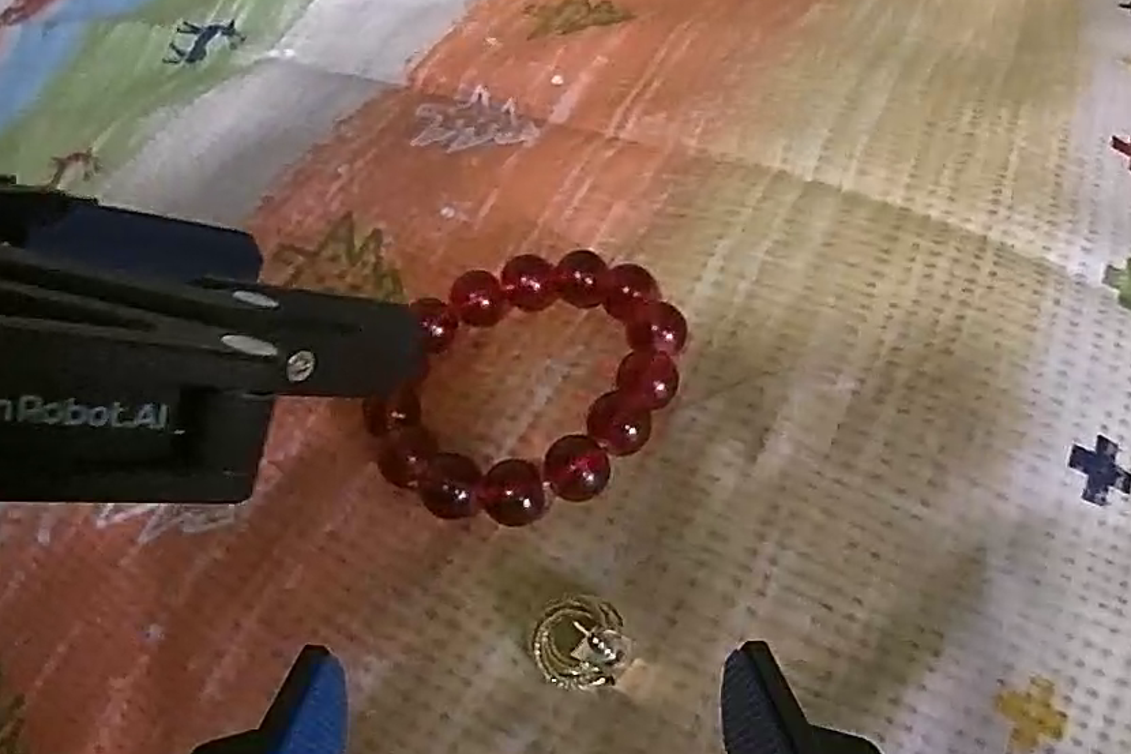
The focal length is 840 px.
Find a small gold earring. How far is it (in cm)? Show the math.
Position in the image: (579, 649)
Opposite edges: (528, 642), (630, 642)
Span in the image = 630 - 528 = 102 px
Actual span ≈ 1.9 cm
Distance = focal length · actual span / span in the image = 840 · 1.9 / 102 = 15.6 cm
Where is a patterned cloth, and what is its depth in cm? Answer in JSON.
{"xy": [959, 187], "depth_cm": 19.5}
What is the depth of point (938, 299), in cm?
18.0
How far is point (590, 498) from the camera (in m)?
0.170
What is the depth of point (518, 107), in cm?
23.9
